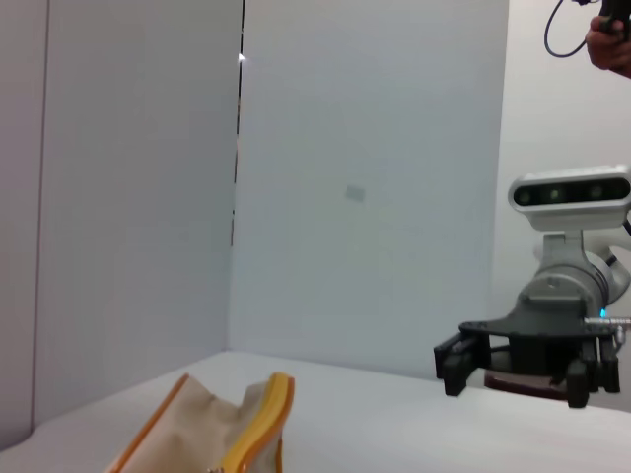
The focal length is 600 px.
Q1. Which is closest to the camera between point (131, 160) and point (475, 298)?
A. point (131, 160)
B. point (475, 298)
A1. A

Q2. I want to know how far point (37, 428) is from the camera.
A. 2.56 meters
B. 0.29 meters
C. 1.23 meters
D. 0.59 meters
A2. D

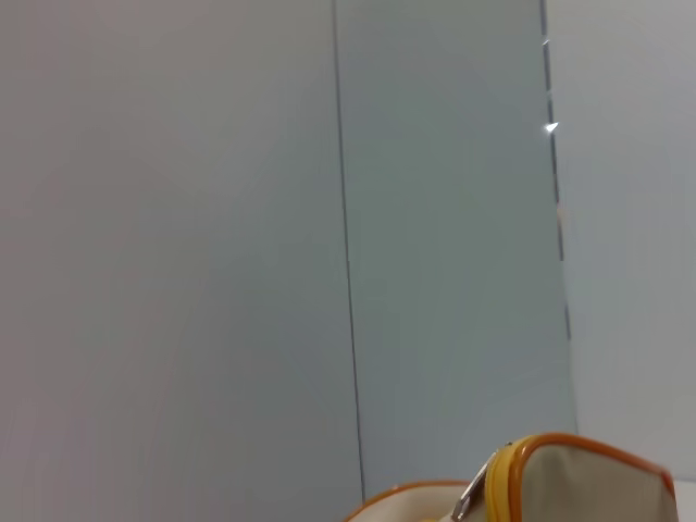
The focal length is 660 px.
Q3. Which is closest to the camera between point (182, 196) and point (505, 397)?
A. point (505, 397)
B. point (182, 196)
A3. B

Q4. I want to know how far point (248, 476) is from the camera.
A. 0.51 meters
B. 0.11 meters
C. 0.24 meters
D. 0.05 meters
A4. A

